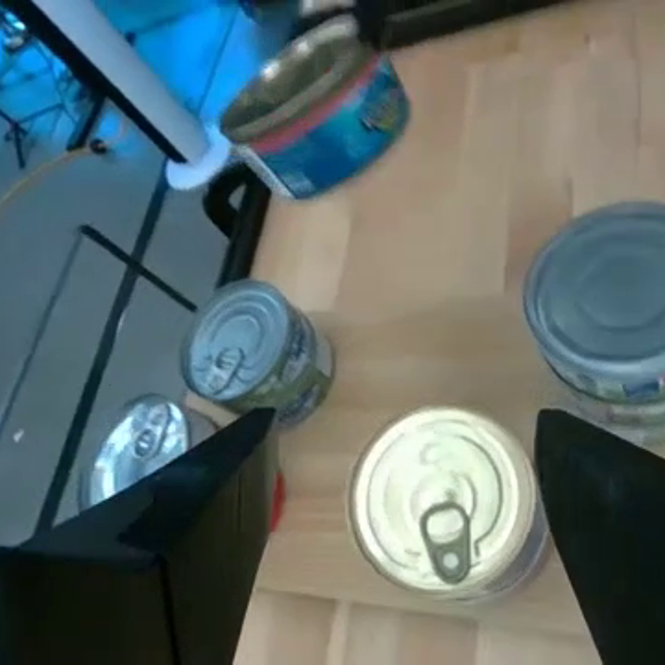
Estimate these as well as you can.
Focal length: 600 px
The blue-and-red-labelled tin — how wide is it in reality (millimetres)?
Approximately 75 millimetres.
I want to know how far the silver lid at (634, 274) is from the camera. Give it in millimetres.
Approximately 259 millimetres.
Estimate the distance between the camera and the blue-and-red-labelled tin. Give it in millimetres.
Approximately 248 millimetres.
